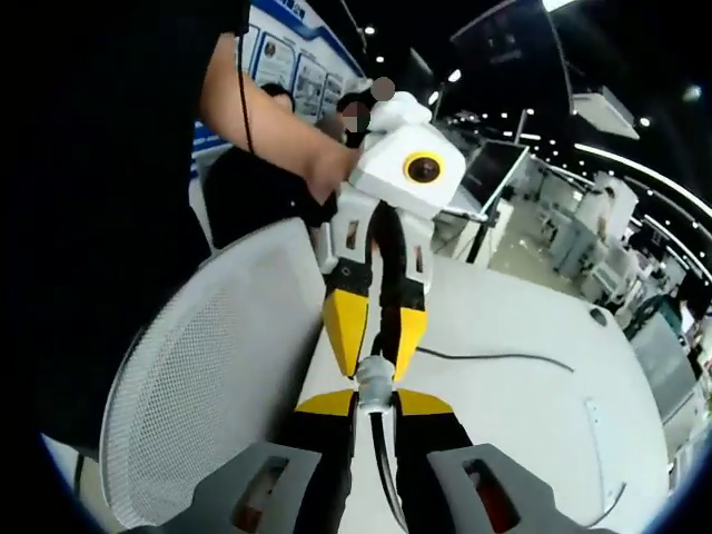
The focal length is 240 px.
Question: How far away from the viewer does the gland at (376, 377) sit (centimetres)?
Answer: The range from the camera to the gland at (376, 377) is 11.5 centimeters.

Question: Is distance camera to the surface at (536, 389) smaller than 20 centimeters?
Answer: No

Question: Depth estimate for the surface at (417, 151), please. In centimetres, please.
Answer: Seen from the camera, the surface at (417, 151) lies at a depth of 13.0 centimeters.

Question: Which would the camera see as farther away: the surface at (273, 244) or the surface at (564, 218)?
Answer: Between the surface at (564, 218) and the surface at (273, 244), the one that lies farther from the camera is the surface at (564, 218).

Question: Distance of the surface at (536, 389) relative to the gland at (376, 377) (centimetres)?
Answer: Measured point to point, the gland at (376, 377) and the surface at (536, 389) are 41.2 centimeters apart.

Question: Which is farther from the spot the photo was taken from, the surface at (518, 403) or the surface at (521, 302)?
Answer: Of the surface at (518, 403) and the surface at (521, 302), the more distant from the viewpoint is the surface at (521, 302).

